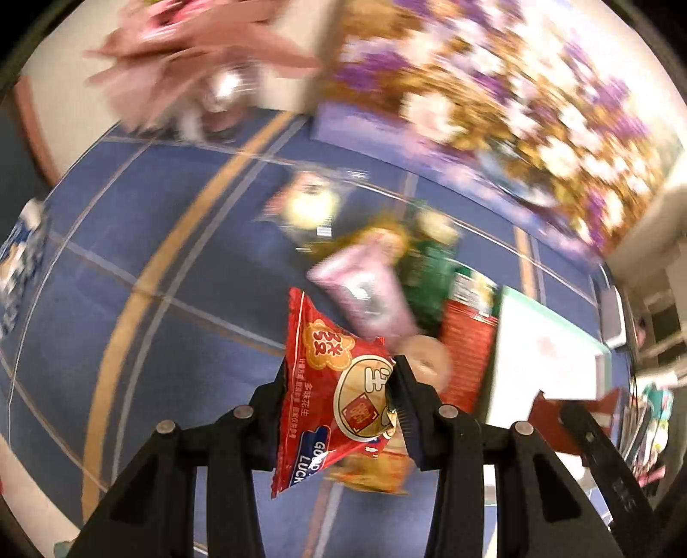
<question>Now determine: the red peanut packet @ (326, 386) or the blue tablecloth @ (180, 258), which is farther from the camera?
Options: the blue tablecloth | the red peanut packet</question>
<answer>the blue tablecloth</answer>
<question>Guess how far the surface at (271, 187) is from the lens.
Options: 203 cm | 56 cm | 107 cm | 30 cm</question>
<answer>30 cm</answer>
<question>I'd like the distance from the camera to the surface at (496, 199).
Options: 5 cm | 10 cm | 34 cm | 18 cm</question>
<answer>34 cm</answer>
<question>Depth of the surface at (188, 385) from the viewer?
Options: 10 cm | 19 cm</question>
<answer>19 cm</answer>
<question>Pick the nearer of the surface at (424, 366) and the surface at (494, 120).
Options: the surface at (424, 366) | the surface at (494, 120)</question>
<answer>the surface at (424, 366)</answer>
<question>Who's farther from the camera here, the surface at (165, 166) or the surface at (395, 233)?
Options: the surface at (395, 233) | the surface at (165, 166)</question>
<answer>the surface at (165, 166)</answer>
